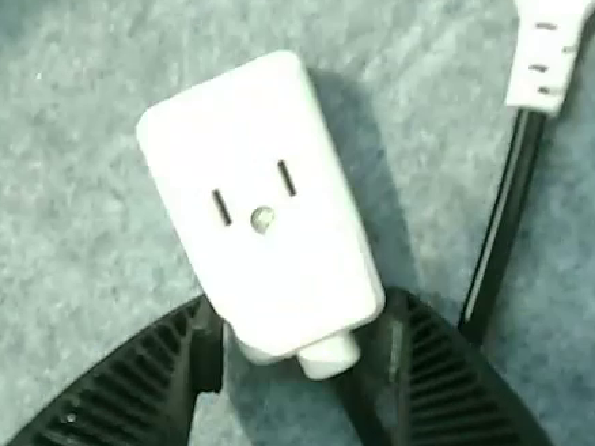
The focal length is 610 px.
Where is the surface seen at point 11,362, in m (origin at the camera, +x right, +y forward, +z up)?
(-0.062, 0.133, -0.030)

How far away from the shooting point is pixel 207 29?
125 mm

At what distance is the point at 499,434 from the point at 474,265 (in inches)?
1.85

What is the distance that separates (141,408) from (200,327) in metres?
0.019

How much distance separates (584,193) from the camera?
5.06 inches

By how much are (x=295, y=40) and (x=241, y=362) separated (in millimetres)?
69

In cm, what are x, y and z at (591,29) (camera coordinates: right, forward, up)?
(6.0, 12.7, 4.0)

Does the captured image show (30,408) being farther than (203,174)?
Yes

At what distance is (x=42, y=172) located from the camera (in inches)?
5.07

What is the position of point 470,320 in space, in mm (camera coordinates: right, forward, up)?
(35, 127, -20)

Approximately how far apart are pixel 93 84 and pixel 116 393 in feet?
0.216

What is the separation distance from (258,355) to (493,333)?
5.0 centimetres

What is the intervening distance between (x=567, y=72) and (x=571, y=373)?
6.1 centimetres

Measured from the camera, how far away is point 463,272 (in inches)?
5.10

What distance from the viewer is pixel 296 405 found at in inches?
5.21

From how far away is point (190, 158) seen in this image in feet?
0.366

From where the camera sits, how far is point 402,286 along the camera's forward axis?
13.0 centimetres

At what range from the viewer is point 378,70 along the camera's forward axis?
12.5 centimetres

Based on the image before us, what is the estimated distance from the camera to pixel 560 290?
130 mm
